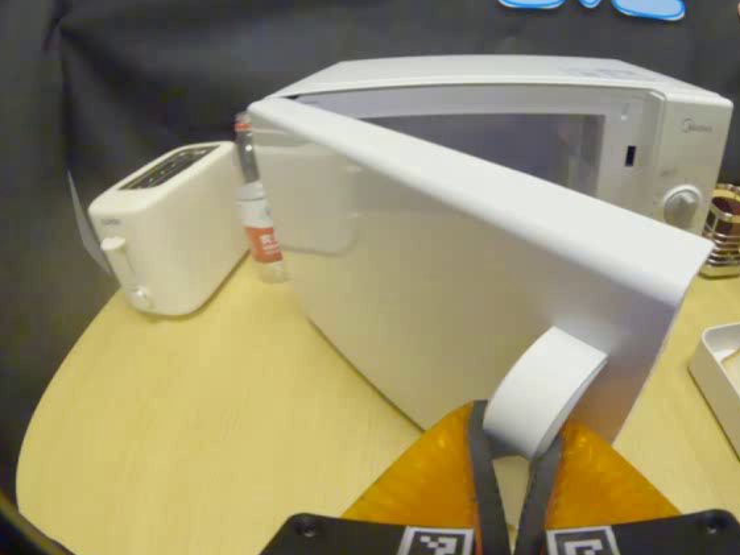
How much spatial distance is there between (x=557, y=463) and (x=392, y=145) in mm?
151

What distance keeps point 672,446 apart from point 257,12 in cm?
86.9

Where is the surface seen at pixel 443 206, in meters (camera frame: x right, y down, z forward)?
(0.025, -0.028, 0.143)

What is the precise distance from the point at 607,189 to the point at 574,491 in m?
0.369

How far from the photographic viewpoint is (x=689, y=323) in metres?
0.373

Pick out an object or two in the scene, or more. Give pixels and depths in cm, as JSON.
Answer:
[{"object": "small white tray", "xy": [730, 390], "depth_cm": 24.8}, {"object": "white toaster", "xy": [169, 226], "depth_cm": 46.3}, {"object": "wooden table", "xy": [189, 430], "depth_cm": 37.8}, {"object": "bottle", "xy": [255, 207], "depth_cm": 50.8}, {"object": "white microwave oven", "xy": [571, 128], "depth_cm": 40.9}]

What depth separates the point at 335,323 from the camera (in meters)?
0.362

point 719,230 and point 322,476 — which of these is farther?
point 719,230

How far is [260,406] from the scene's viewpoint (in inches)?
15.73

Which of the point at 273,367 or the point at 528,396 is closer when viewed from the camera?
the point at 528,396

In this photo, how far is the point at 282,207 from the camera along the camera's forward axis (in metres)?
0.334

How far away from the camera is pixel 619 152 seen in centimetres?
32.6

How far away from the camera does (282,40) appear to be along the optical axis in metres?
0.604

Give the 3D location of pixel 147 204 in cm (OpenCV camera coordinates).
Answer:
(-26.3, -8.0, 43.2)

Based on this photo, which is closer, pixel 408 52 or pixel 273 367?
pixel 273 367

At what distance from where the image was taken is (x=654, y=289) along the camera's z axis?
86mm

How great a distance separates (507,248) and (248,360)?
1.296ft

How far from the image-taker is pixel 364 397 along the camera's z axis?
392 millimetres
